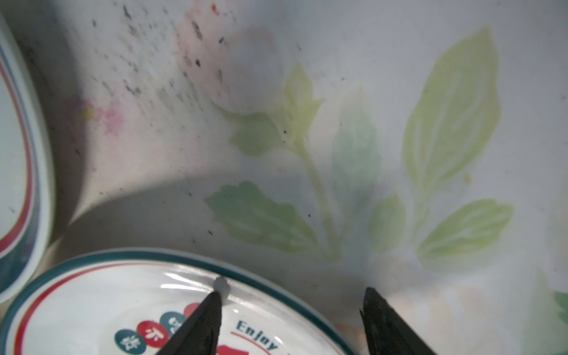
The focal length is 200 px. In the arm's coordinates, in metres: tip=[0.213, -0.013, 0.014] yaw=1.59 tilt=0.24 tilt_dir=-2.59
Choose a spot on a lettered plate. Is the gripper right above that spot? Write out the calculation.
Lettered plate: at (111, 303)
Going straight down, the gripper lands at: (289, 283)
Offset right in the image: about -0.083 m
Offset up in the image: about -0.003 m
Image right, in the arm's axes = (cos(yaw), sin(yaw)) = (cos(1.59), sin(1.59)) = (-0.019, 1.000)
Image up, in the arm's axes = (-sin(yaw), cos(yaw)) = (-1.000, -0.019)
Move = offset right * image right + offset up * image up = -0.083 * (-0.019, 1.000) + (-0.003) * (-1.000, -0.019) = (0.005, -0.083) m
Target = tip + move = (0.213, -0.013) + (0.005, -0.083) = (0.218, -0.096) m
Distance to move = sqrt(0.005^2 + (-0.083)^2) = 0.083 m
Lined up (within 0.02 m)? 0.083 >= 0.02, so no
